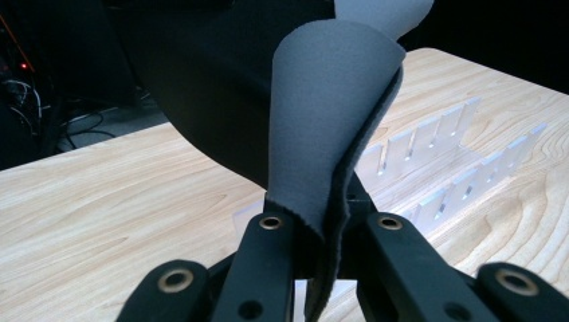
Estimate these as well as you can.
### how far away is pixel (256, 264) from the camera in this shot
6.2 cm

